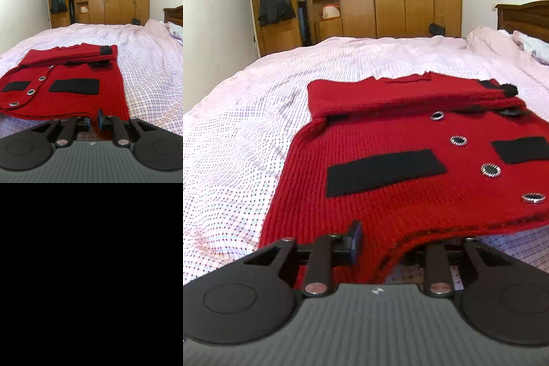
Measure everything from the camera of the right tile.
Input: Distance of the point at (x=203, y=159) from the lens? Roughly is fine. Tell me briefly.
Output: Depth: 27 cm.
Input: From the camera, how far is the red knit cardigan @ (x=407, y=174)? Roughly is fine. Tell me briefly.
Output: Looks like 19 cm.
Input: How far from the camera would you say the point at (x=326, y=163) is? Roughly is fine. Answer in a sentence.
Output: The point at (x=326, y=163) sits about 22 cm away.
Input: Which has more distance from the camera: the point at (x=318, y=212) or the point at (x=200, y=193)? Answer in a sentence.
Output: It would be the point at (x=200, y=193).
